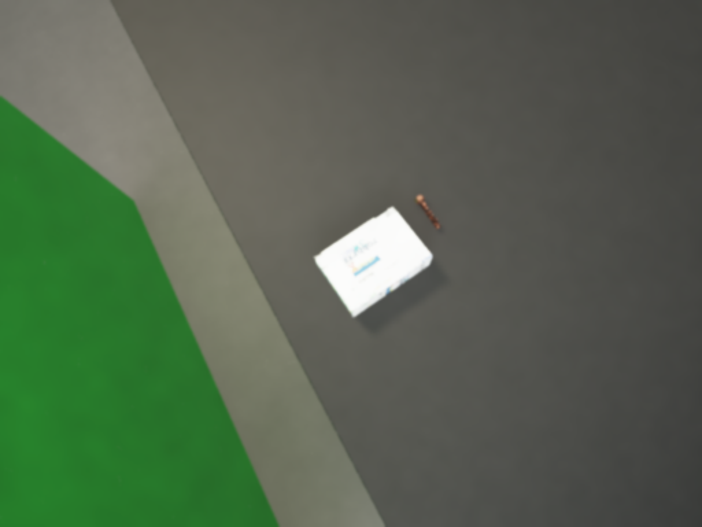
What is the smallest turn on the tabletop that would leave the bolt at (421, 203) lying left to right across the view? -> 61°.
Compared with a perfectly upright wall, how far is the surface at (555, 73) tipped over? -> 90°.
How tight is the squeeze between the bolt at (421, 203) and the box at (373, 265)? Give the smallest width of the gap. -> 4 centimeters.
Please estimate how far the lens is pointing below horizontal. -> 72°.
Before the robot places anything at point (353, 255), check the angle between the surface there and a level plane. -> 0°.
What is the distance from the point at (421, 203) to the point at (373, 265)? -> 13 centimeters.
